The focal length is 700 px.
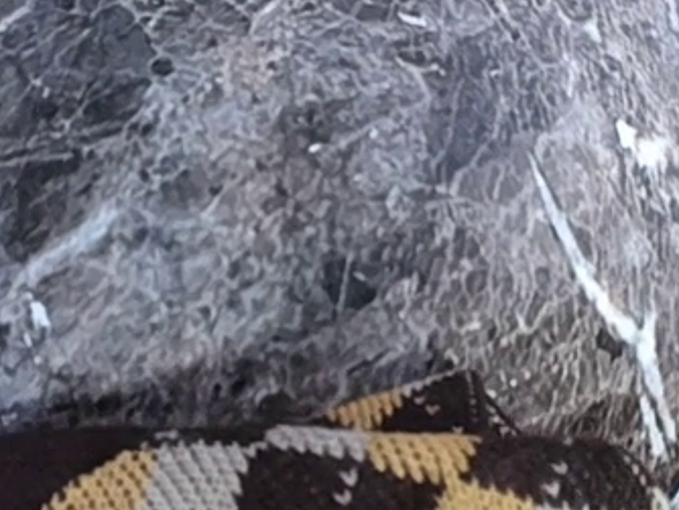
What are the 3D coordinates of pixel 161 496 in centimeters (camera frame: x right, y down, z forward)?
(-2.2, 3.0, 8.2)

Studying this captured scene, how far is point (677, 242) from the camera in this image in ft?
0.494

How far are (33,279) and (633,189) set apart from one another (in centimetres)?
12.2

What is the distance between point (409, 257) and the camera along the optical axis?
118mm

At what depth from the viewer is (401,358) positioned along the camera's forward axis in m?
0.115

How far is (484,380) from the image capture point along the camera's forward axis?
12.2 cm

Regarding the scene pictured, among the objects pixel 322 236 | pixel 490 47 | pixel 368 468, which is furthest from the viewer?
pixel 490 47

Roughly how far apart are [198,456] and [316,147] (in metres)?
0.054

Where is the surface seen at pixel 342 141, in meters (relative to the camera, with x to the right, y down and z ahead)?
(0.001, -0.019, 0.116)

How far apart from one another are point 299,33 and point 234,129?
0.072ft

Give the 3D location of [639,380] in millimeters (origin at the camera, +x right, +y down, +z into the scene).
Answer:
(65, 27, 140)

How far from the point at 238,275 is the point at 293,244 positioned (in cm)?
1.0

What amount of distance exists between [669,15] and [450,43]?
7.8 centimetres

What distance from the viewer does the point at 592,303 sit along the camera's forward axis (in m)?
0.136

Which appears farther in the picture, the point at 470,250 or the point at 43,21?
the point at 470,250

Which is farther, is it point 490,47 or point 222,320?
point 490,47

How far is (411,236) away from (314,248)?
0.72 inches

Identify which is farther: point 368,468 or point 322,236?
point 322,236

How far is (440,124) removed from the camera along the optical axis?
0.125 meters

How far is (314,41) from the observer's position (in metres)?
0.116

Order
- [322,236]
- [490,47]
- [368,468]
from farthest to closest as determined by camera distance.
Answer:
[490,47] → [322,236] → [368,468]

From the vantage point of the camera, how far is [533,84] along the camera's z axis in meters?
0.137

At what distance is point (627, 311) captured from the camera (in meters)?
0.140
